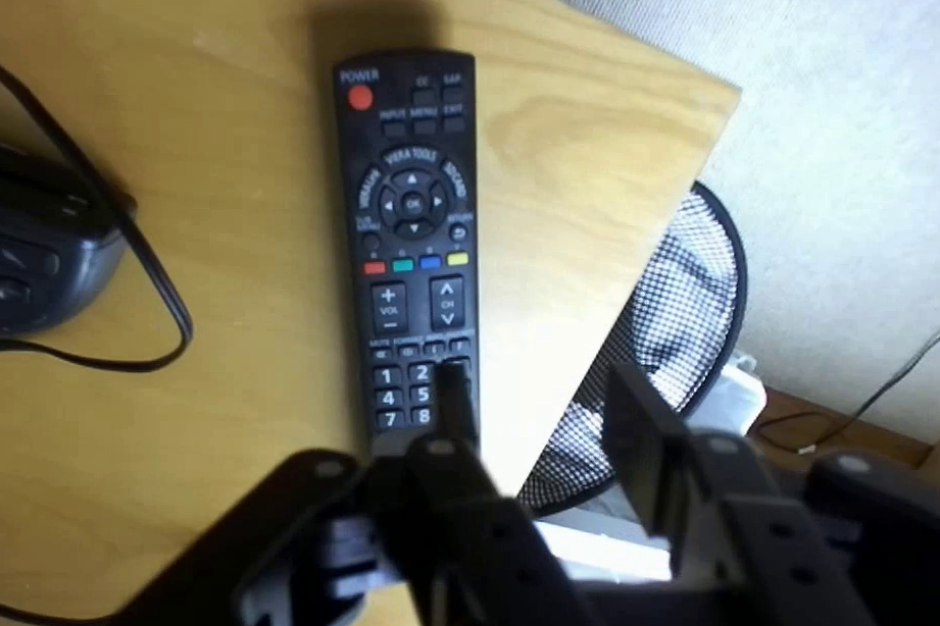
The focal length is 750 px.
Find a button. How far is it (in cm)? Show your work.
Position in the image: (445, 287)
Edge pixels: (447, 277), (448, 328)
Apparent size = √((448 − 447)² + (328 − 277)²) = 51 px
Real size ≈ 2.1 cm
Distance = focal length × real size ÷ apparent size = 750 × 2.1 ÷ 51 = 30.9 cm
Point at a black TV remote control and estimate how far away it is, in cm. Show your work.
Position in the image: (404, 90)
Edge pixels: (350, 254), (476, 249)
Apparent size = √((476 − 350)² + (254 − 249)²) = 126 px
Real size ≈ 4.8 cm
Distance = focal length × real size ÷ apparent size = 750 × 4.8 ÷ 126 = 28.6 cm
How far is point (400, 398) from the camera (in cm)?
31.2
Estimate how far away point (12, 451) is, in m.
0.324
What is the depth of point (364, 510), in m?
0.118
